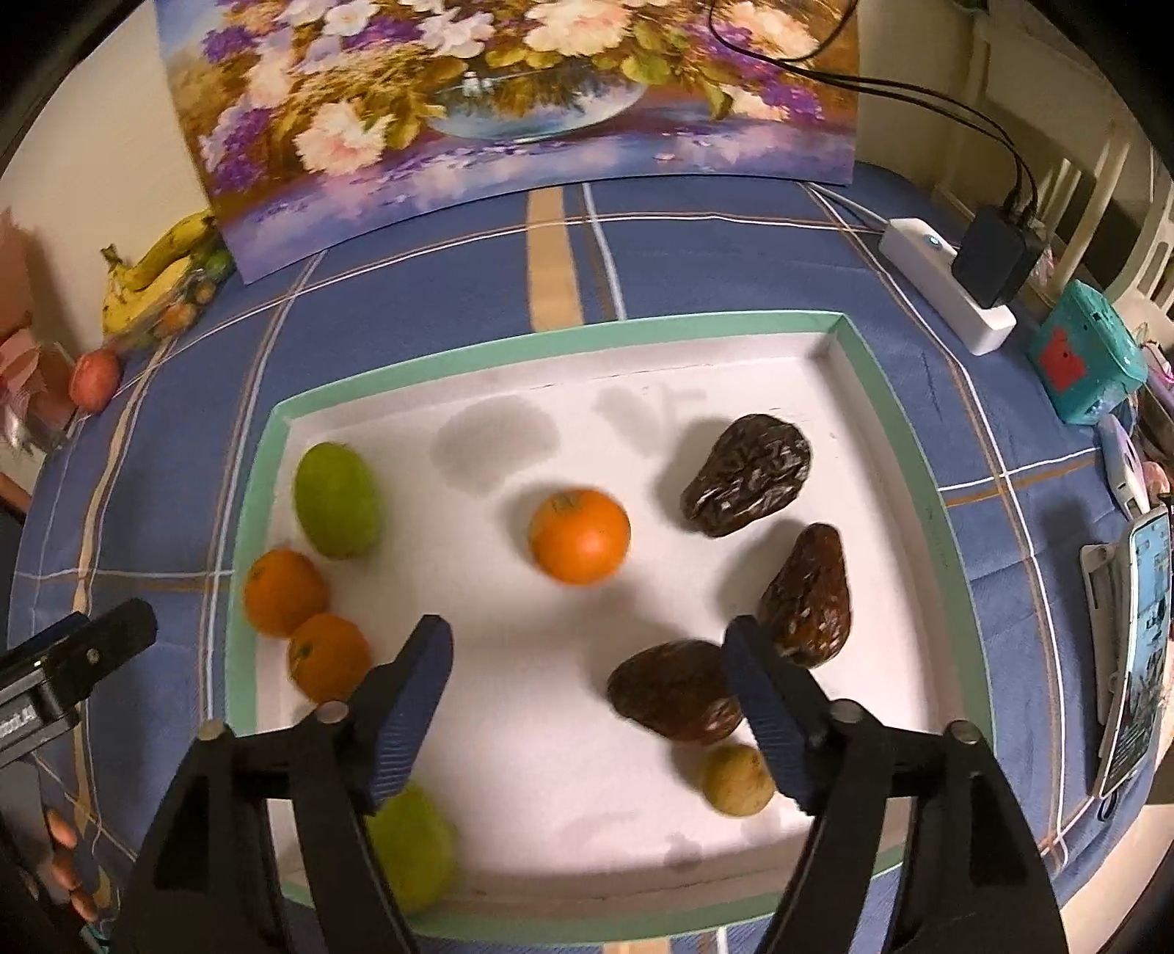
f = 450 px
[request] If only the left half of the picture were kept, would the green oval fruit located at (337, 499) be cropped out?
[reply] no
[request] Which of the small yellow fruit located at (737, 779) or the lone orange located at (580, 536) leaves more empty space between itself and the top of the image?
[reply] the small yellow fruit
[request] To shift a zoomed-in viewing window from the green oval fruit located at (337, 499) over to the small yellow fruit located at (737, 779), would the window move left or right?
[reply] right
